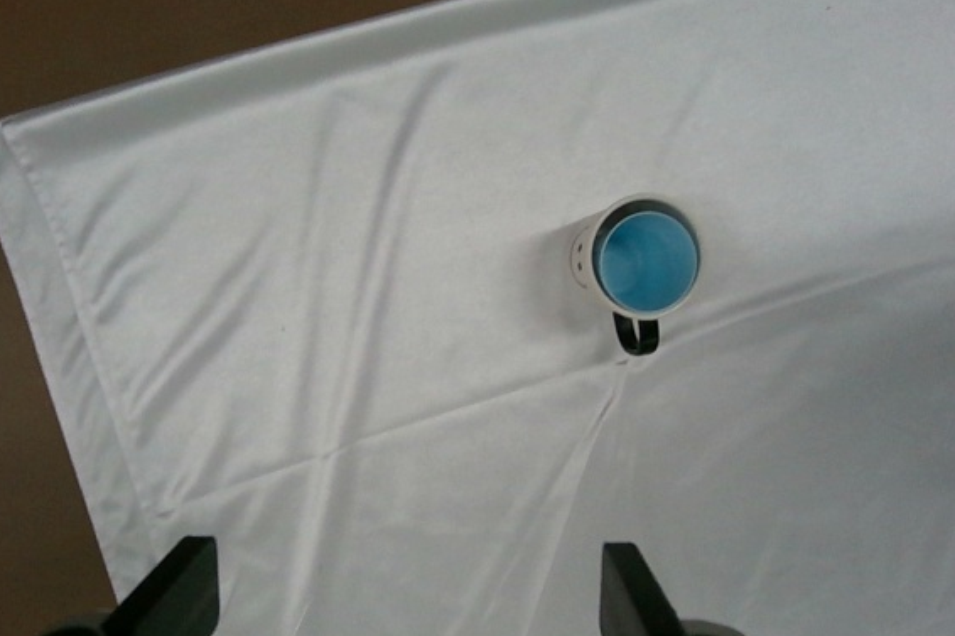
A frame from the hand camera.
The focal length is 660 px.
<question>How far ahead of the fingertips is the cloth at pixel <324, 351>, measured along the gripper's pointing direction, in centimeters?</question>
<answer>40.2 centimeters.</answer>
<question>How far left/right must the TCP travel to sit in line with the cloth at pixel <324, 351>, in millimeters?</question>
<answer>Left: 100 millimeters.</answer>
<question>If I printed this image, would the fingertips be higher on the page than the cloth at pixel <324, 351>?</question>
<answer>No.</answer>
